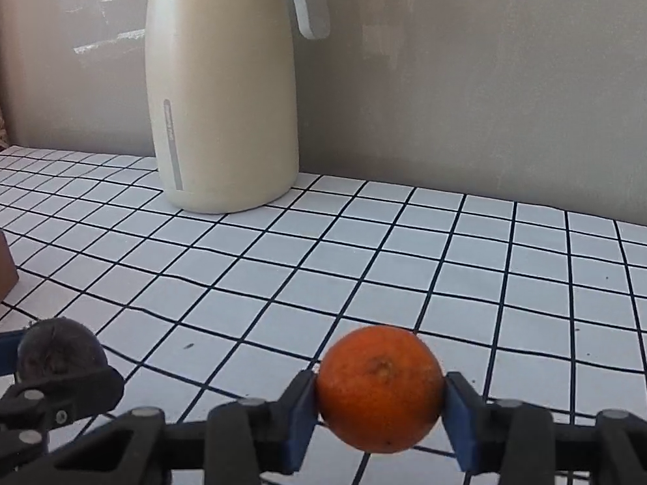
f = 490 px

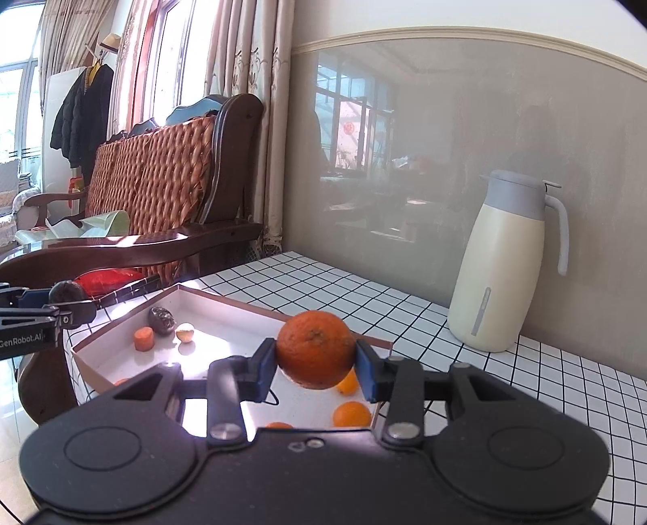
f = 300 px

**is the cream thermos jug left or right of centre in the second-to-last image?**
Left

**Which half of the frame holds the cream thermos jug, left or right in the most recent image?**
Right

